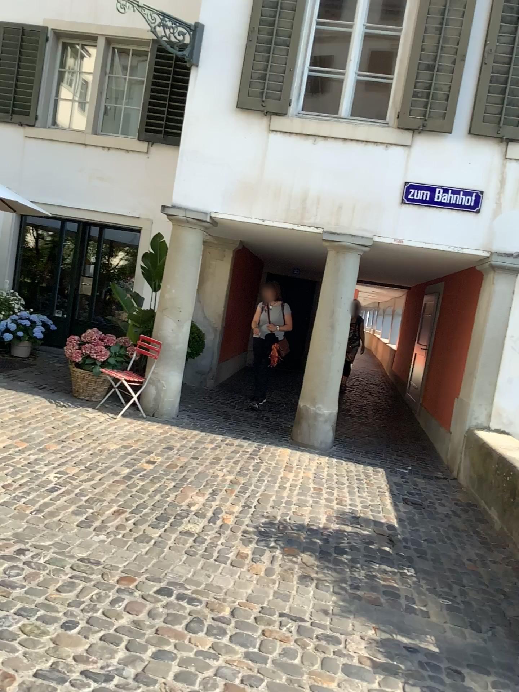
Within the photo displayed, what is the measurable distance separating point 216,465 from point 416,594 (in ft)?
6.99

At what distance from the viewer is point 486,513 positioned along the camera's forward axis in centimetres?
483

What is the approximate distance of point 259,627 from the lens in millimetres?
2609

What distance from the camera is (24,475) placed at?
12.8ft

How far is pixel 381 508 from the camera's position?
4.56 m

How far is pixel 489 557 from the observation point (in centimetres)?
401

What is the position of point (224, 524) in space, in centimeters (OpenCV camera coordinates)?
(-23, 117, 372)

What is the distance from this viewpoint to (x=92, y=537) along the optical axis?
3162 mm

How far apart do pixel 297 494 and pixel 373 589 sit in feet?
4.52

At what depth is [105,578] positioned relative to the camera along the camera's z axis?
2.76 meters

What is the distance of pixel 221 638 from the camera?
247 cm

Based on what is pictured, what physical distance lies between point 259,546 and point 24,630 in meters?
1.53

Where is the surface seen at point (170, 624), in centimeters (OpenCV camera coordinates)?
(-39, 122, 250)

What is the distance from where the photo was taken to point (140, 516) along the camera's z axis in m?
3.57

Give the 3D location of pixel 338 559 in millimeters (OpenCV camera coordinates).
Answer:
(471, 1314, 3508)
